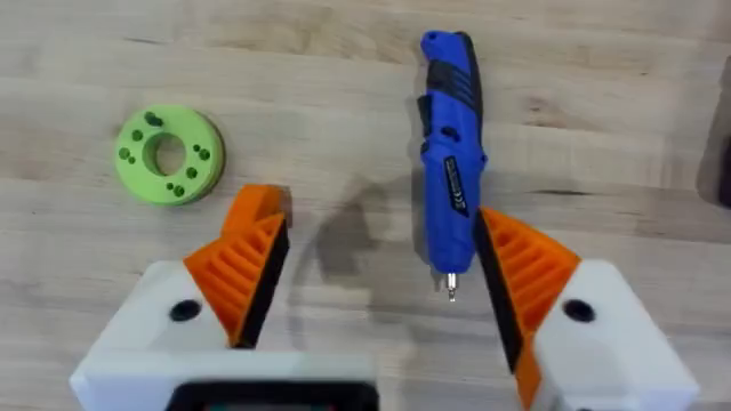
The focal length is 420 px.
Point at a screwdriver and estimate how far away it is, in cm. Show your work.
Location: (450, 103)
Edges: (446, 32), (461, 273)
Apparent size = sqrt((461 - 446)^2 + (273 - 32)^2) = 241 px
Real size ≈ 20.0 cm
Distance from the camera = focal length * real size / apparent size = 420 * 20.0 / 241 = 34.9 cm
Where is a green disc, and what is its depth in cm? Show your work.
Location: (161, 121)
Edges: (114, 155), (223, 155)
Apparent size = 223 - 114 = 109 px
Real size ≈ 9.2 cm
Distance from the camera = focal length * real size / apparent size = 420 * 9.2 / 109 = 35.4 cm
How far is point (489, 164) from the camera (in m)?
0.380
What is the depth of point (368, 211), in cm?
37.9
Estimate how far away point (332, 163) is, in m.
0.380
